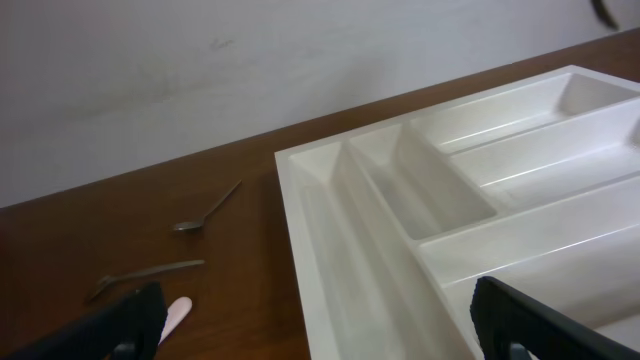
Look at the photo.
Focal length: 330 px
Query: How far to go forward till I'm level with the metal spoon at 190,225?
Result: The forward offset of the metal spoon at 190,225 from the gripper's fingertips along the gripper's axis is 28.1 centimetres.
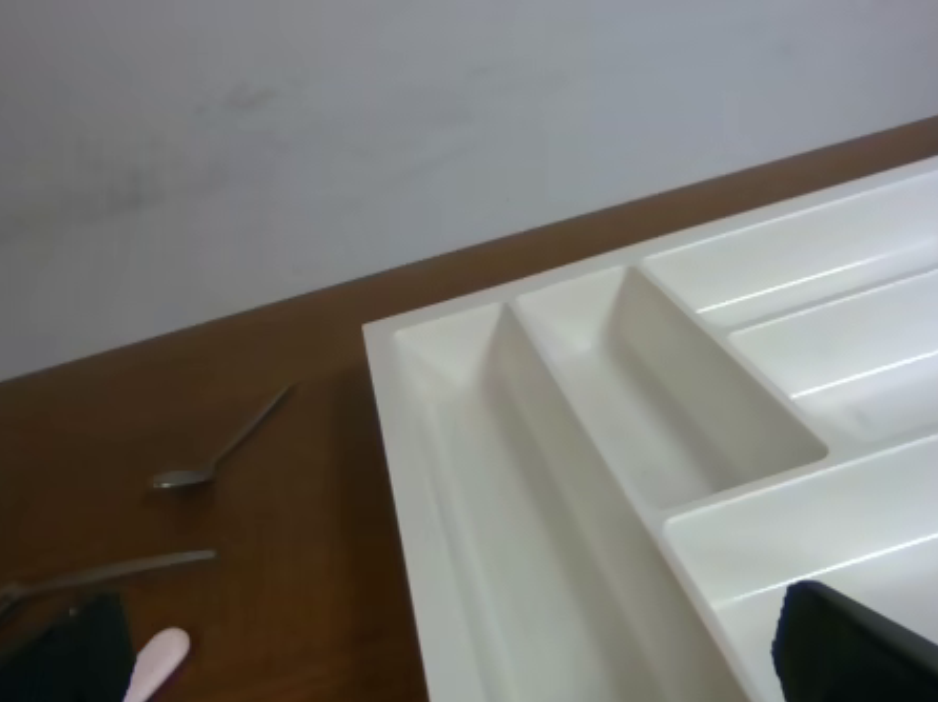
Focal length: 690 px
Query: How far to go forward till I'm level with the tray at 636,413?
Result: The forward offset of the tray at 636,413 from the gripper's fingertips along the gripper's axis is 26.9 centimetres.
